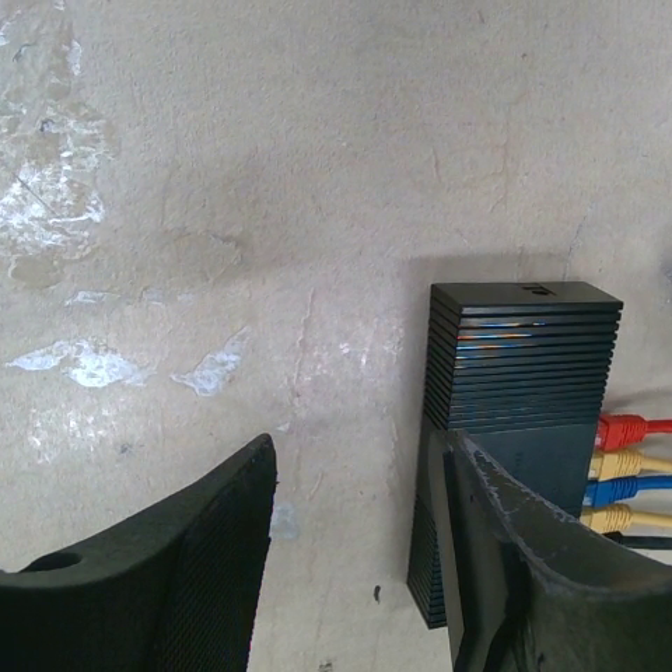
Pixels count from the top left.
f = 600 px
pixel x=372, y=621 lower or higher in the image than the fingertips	lower
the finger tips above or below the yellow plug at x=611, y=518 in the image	above
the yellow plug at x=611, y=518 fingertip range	6.6 inches
